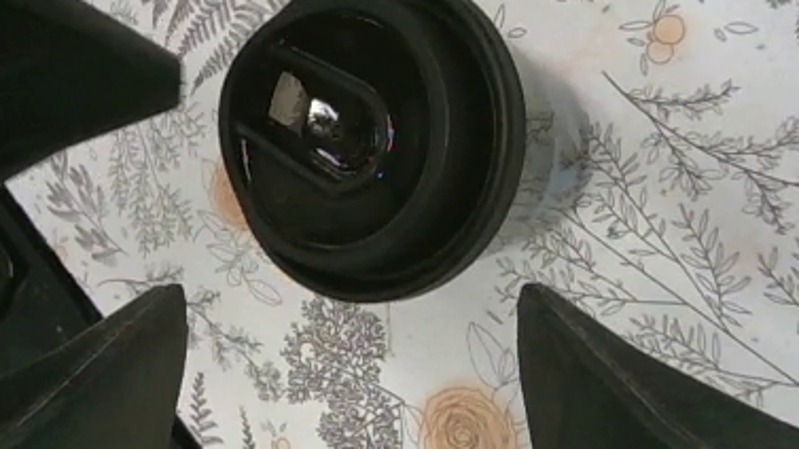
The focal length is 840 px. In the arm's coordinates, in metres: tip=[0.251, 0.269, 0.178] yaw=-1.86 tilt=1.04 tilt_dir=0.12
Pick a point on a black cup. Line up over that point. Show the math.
Black cup: pixel (371, 109)
Spot straight below the gripper: (623, 271)
Error right in the image ~ -0.025 m
Error up in the image ~ 0.044 m
Image right, in the arm's axes = (cos(yaw), sin(yaw)) = (cos(-1.86), sin(-1.86)) = (-0.285, -0.958)
Image up, in the arm's axes = (-sin(yaw), cos(yaw)) = (0.958, -0.285)
Move = error right * image right + error up * image up = -0.025 * (-0.285, -0.958) + 0.044 * (0.958, -0.285) = (0.049, 0.011) m
Goal = tip + move = (0.251, 0.269) + (0.049, 0.011) = (0.300, 0.280) m
Length of the move = sqrt(0.049**2 + 0.011**2) = 0.050 m
Lined up before the move (within 0.02 m)? 0.050 >= 0.02, so no
